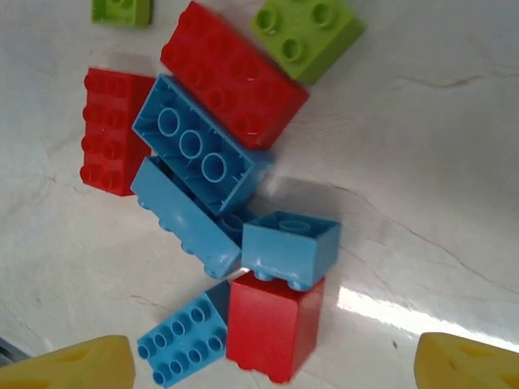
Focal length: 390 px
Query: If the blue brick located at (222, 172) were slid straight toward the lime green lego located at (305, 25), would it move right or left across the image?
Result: right
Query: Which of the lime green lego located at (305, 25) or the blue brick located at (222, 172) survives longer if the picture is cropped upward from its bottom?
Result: the lime green lego
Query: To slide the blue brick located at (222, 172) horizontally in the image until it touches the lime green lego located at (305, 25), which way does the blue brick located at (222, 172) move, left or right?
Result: right
